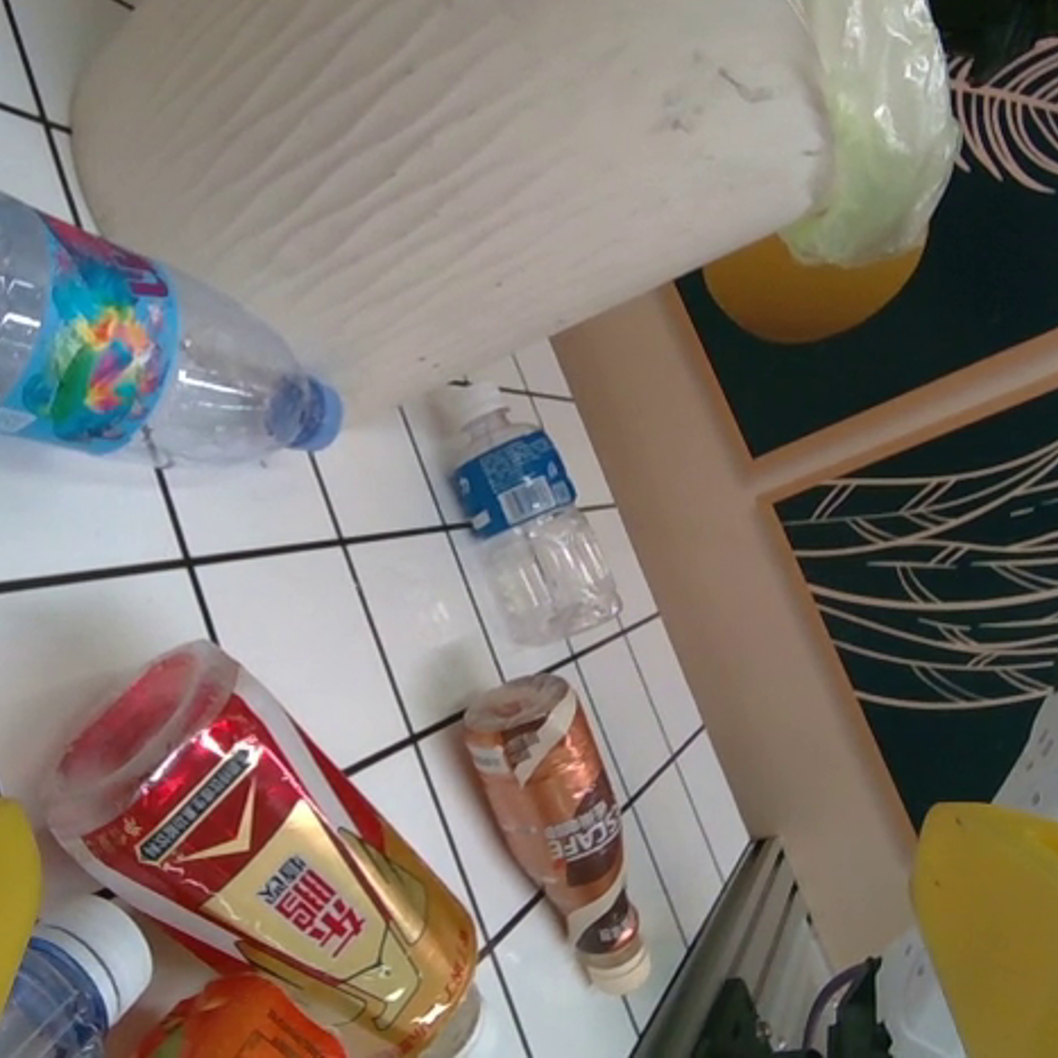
Is `depth(the small blue-labelled bottle @ (524, 517)) - depth(the red-and-gold bottle @ (263, 841))` positive or negative?
a: positive
b: negative
Answer: a
If a person described the brown-labelled bottle @ (558, 823) as being to the left of the red-and-gold bottle @ (263, 841) here, did they make an error?
a: no
b: yes
Answer: b
Which way do you tap the small blue-labelled bottle @ (524, 517), right or left in this view, to close the gap between it and the red-and-gold bottle @ (263, 841)?
a: right
b: left
Answer: b
If the photo were rotated 90 degrees clockwise, which would be further left: the brown-labelled bottle @ (558, 823) or the small blue-labelled bottle @ (524, 517)?
a: the small blue-labelled bottle
b: the brown-labelled bottle
Answer: b
